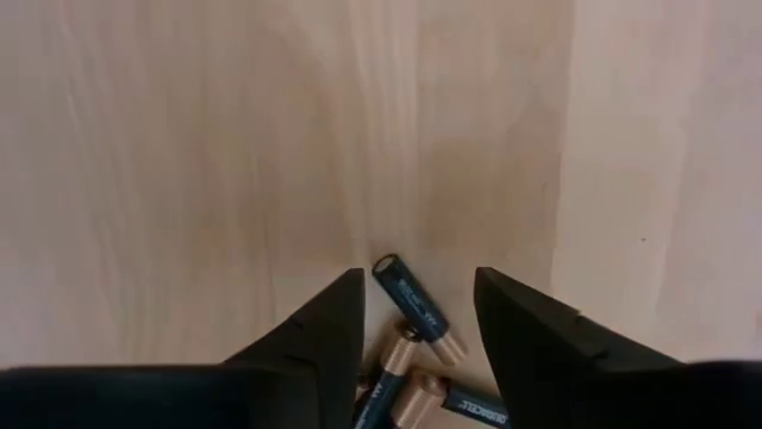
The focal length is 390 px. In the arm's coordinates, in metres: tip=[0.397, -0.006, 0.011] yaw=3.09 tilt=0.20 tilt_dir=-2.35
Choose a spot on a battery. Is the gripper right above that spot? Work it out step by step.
Battery: pixel (393, 274)
Going straight down, the gripper lands at: (413, 269)
Error right in the image ≈ -0.006 m
Error up in the image ≈ -0.001 m
Image right, in the arm's axes = (cos(yaw), sin(yaw)) = (cos(3.09), sin(3.09)) = (-0.999, 0.052)
Image up, in the arm's axes = (-sin(yaw), cos(yaw)) = (-0.052, -0.999)
Move = error right × image right + error up × image up = -0.006 × (-0.999, 0.052) + (-0.001) × (-0.052, -0.999) = (0.006, 0.001) m
Target = tip + move = (0.397, -0.006) + (0.006, 0.001) = (0.403, -0.005) m
Length of the move = √(0.006² + 0.001²) = 0.006 m
Lined up (within 0.02 m)? 0.006 < 0.02, so yes
